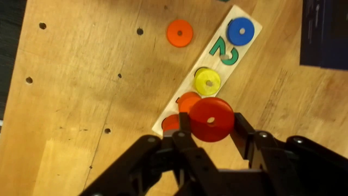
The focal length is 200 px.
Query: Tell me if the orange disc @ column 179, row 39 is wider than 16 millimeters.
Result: yep
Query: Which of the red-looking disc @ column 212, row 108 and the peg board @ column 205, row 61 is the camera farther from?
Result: Farther: the peg board
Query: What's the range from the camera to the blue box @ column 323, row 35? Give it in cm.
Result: 26.0 centimeters from the camera.
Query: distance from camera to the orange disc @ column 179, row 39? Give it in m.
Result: Depth: 0.282 meters.
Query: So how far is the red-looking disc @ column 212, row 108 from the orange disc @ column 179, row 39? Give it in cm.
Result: Around 15.7 centimeters, point to point.
